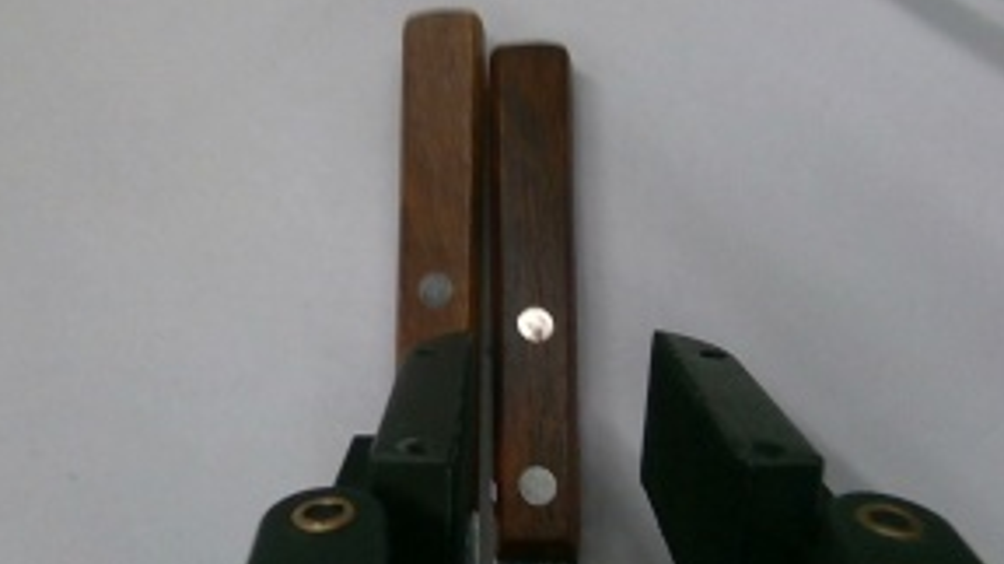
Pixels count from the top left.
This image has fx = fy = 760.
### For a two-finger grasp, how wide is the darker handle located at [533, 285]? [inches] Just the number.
0.5

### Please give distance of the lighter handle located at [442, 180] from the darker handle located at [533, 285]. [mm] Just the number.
27

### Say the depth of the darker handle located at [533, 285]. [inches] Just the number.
5.0

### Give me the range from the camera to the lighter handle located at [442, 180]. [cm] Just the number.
13.6

